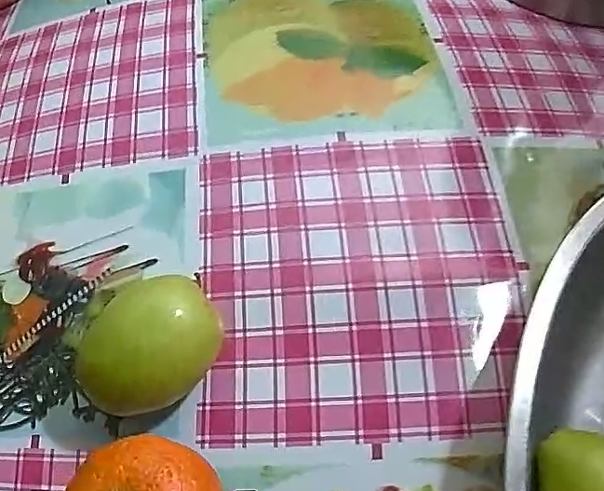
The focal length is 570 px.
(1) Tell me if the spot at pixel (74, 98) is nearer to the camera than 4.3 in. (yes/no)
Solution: No
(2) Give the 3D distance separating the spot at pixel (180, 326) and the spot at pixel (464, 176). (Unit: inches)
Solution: 5.4 in
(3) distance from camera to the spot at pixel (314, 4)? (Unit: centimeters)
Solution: 29.3 cm
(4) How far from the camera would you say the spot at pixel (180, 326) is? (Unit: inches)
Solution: 6.7 in
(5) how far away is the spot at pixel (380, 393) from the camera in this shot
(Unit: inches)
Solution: 7.5 in
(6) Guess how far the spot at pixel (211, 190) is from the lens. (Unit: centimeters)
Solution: 23.6 cm
